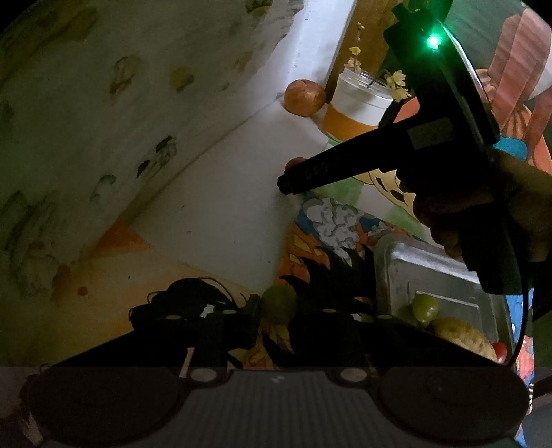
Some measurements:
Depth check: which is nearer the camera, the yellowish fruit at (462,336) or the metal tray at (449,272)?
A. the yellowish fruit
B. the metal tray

A

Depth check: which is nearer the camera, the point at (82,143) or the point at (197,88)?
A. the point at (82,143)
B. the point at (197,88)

A

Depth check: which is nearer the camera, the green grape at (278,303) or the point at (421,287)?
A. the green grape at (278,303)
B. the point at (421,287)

A

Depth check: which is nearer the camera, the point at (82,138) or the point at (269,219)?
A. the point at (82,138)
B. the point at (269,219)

A

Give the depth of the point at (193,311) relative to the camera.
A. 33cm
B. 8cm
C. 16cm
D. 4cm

C

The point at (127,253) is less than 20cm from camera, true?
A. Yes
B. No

A

